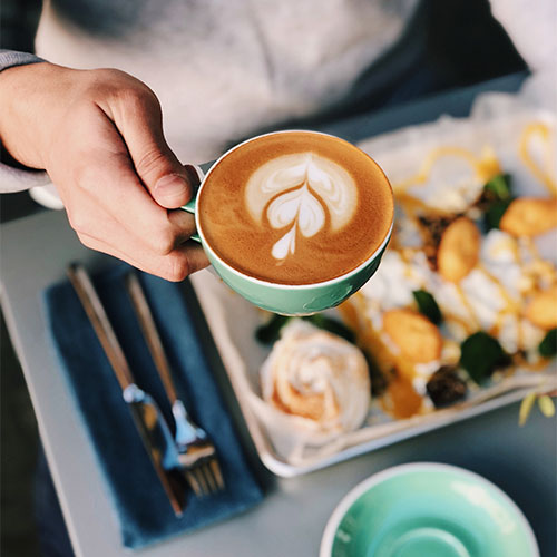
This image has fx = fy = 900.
Let's figure out how wide the whipped cream swirl is. I need it in centimeters. 8.6
What is the distance between the knife at x=134, y=394 and the whipped cream swirl at x=318, y=379, measured point to point in centimeters? 13.6
Grasp planning: width of the teal coffee cup in centimeters? 10.0
